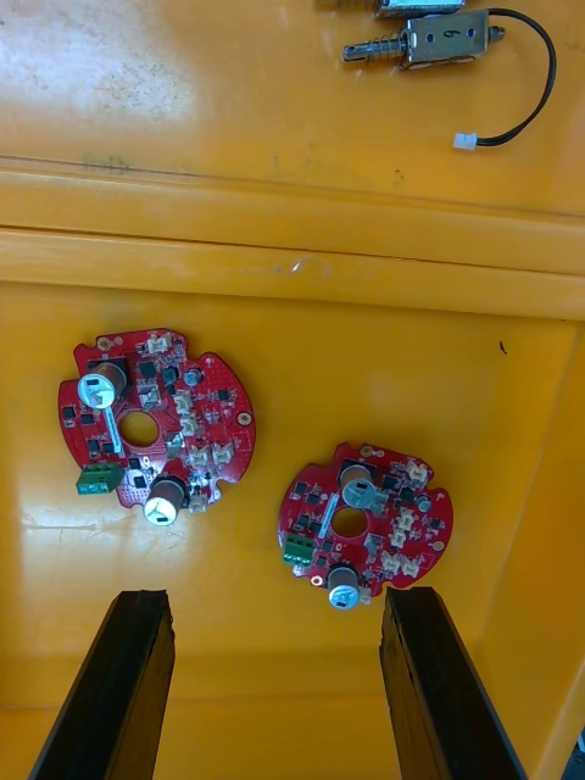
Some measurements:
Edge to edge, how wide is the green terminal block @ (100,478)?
Just about 19mm.
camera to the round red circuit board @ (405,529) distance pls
The depth is 249mm.
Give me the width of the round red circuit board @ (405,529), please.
About 91mm.
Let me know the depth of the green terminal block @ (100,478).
About 220mm from the camera.
